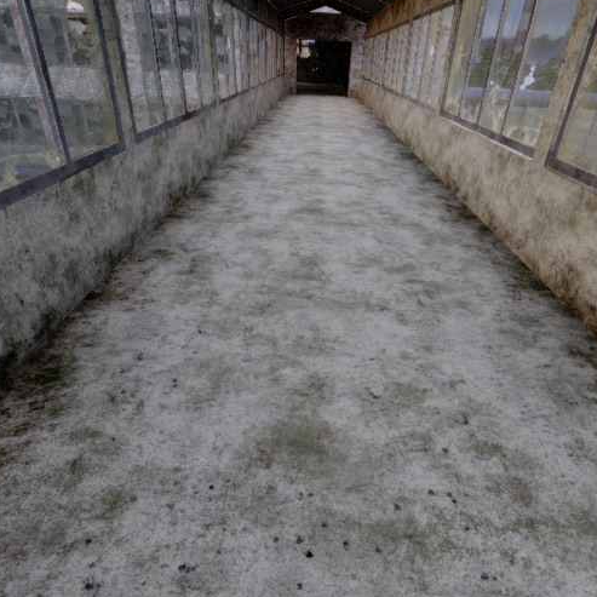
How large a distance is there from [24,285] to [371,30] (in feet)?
51.9

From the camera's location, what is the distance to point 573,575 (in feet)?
4.44

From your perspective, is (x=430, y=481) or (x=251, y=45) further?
(x=251, y=45)

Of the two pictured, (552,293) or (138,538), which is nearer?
(138,538)

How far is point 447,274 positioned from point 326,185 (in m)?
2.57

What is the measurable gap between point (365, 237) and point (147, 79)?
1797cm

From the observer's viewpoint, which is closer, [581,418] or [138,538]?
[138,538]

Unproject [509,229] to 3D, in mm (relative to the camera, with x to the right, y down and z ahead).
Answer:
(2022, -667, 3580)

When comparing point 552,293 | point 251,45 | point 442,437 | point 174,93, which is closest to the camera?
point 442,437

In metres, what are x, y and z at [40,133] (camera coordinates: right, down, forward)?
(-16.66, -10.75, 25.21)

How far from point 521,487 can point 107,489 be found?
167 cm

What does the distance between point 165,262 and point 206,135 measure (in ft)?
9.70

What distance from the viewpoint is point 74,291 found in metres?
2.63

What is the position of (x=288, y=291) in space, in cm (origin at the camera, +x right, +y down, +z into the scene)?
(-7, -6, 287)

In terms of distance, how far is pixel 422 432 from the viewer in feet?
6.03

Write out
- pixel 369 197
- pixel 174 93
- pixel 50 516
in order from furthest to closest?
1. pixel 174 93
2. pixel 369 197
3. pixel 50 516

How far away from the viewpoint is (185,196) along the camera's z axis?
15.2 feet

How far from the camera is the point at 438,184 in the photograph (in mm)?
5363

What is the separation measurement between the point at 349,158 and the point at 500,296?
4549mm

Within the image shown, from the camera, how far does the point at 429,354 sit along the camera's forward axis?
2.30 meters

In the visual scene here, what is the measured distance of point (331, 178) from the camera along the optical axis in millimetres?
5476

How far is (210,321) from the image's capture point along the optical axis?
100 inches

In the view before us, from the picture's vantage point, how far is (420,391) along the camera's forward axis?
2.05 m
